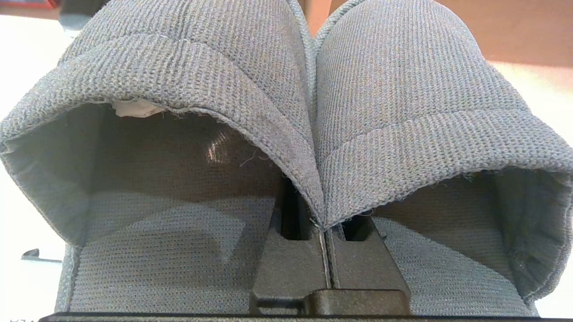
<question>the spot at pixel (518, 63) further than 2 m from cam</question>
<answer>No</answer>
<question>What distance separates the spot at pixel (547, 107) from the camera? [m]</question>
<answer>0.803</answer>
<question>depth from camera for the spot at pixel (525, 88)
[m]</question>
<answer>0.822</answer>
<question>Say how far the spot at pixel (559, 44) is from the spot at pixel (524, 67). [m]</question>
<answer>0.157</answer>
